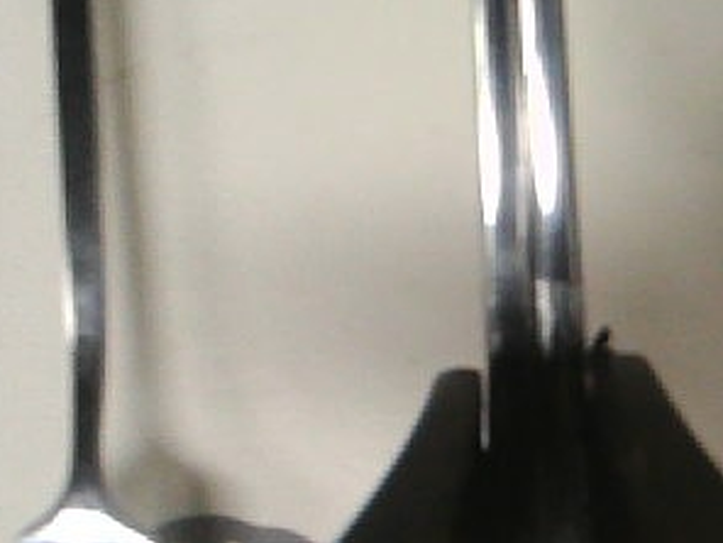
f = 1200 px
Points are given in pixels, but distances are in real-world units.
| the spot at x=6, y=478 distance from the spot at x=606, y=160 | 10.6 centimetres |
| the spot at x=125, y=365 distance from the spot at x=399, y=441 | 4.4 centimetres |
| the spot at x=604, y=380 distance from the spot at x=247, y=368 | 9.2 centimetres |
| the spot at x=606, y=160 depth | 17.3 centimetres |
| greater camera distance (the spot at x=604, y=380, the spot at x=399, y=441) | the spot at x=399, y=441 |
